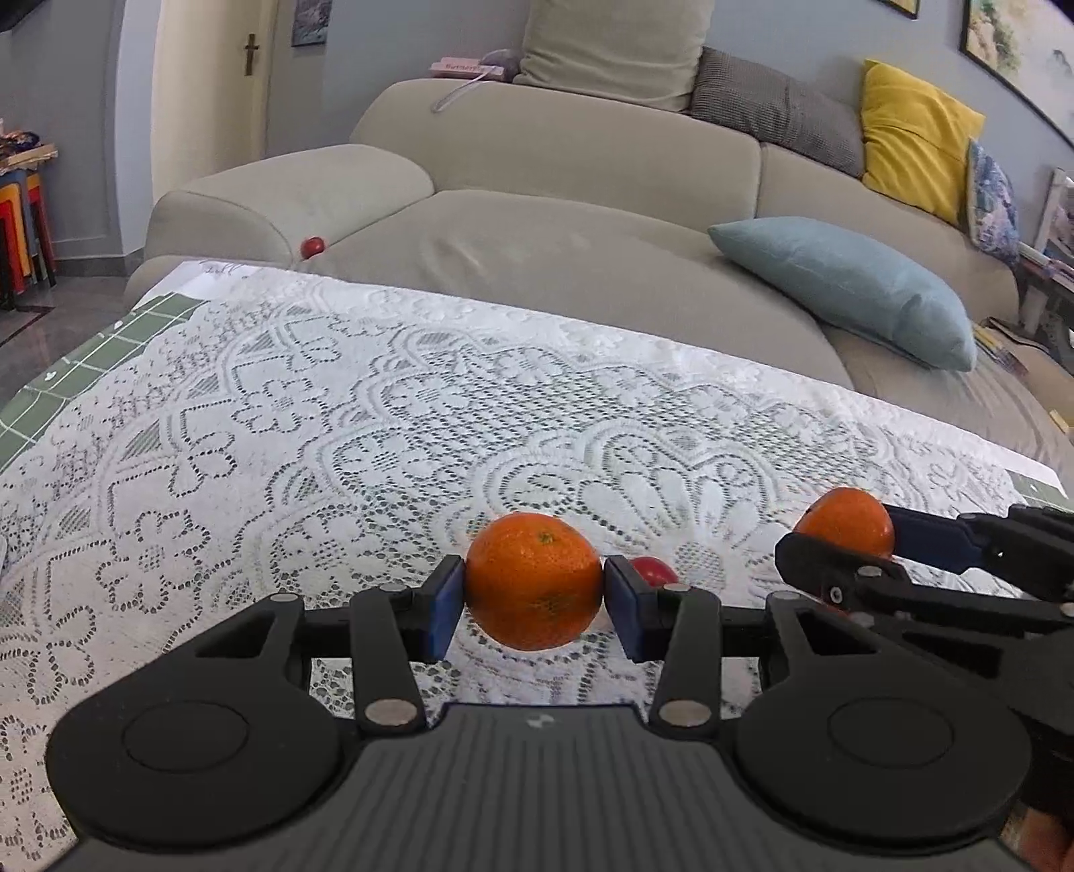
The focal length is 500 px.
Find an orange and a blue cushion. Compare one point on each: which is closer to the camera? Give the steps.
Orange: pixel (535, 582), depth ~ 13.9 cm
Blue cushion: pixel (856, 283), depth ~ 57.9 cm
Compare the depths: 13.9 < 57.9
Closer to the camera: orange
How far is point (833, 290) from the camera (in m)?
0.602
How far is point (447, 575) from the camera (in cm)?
13.1
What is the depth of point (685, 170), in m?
0.989
